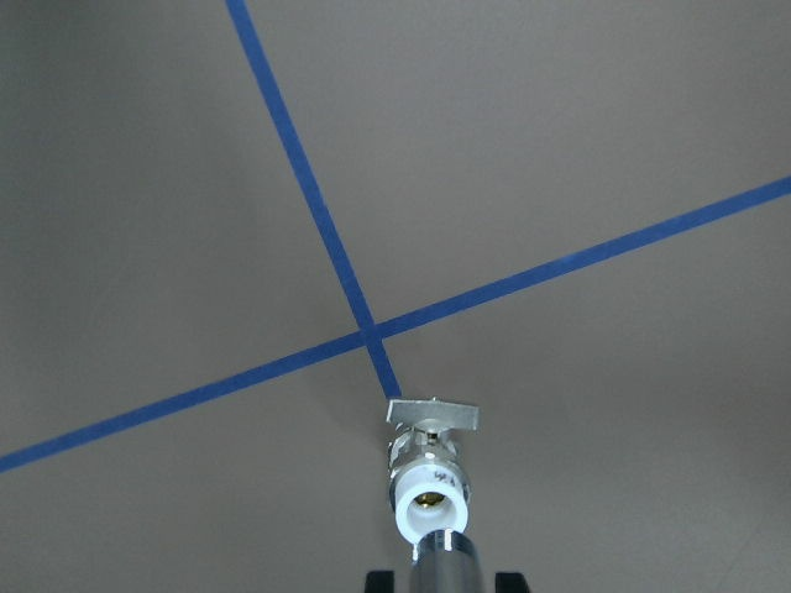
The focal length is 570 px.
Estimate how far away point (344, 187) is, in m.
0.332
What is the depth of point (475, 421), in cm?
30.8
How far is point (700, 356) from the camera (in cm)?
34.6
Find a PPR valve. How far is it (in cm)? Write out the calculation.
Location: (429, 482)
Opposite edges: (389, 471), (465, 471)
Size in the image = 465 − 389 = 76 px
Real size ≈ 3.7 cm
Distance from the camera = focal length × real size / size in the image = 570 × 3.7 / 76 = 27.8 cm
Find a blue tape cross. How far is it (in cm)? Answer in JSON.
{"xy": [245, 30], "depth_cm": 31.9}
